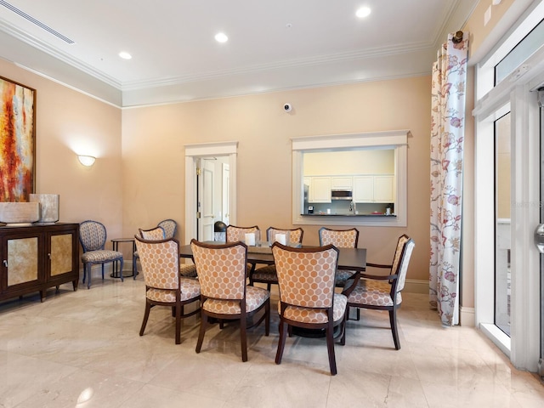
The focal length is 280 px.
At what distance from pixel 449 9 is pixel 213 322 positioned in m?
4.24

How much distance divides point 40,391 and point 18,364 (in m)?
0.52

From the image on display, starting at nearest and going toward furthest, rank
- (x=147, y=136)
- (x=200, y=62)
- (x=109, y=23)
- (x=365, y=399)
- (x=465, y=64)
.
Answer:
(x=365, y=399) → (x=465, y=64) → (x=109, y=23) → (x=200, y=62) → (x=147, y=136)

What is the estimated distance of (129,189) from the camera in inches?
205

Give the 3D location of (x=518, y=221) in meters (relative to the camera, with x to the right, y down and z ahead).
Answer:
(1.85, 0.13, 2.08)

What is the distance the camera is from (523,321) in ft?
6.75

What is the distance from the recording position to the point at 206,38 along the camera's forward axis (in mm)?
3701

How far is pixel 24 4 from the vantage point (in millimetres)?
3068

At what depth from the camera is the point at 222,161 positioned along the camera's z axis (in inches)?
252

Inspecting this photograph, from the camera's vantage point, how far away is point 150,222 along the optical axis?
5.10 metres

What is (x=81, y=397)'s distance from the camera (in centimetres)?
174

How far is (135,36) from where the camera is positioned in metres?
3.67

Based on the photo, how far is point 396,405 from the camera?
1677 millimetres

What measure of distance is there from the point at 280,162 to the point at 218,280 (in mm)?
2638

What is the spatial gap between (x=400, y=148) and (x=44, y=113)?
16.8 ft

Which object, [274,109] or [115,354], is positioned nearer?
[115,354]

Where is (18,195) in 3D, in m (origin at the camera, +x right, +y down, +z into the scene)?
(-3.31, -0.11, 3.61)

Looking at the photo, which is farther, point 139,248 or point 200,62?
point 200,62

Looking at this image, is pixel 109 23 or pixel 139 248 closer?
pixel 139 248

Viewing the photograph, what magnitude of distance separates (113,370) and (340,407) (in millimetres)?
1618

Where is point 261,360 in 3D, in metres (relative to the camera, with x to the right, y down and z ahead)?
(-0.08, 1.23, 2.16)

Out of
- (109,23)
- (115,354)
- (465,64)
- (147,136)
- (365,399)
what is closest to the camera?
(365,399)

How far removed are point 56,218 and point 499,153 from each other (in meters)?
5.33
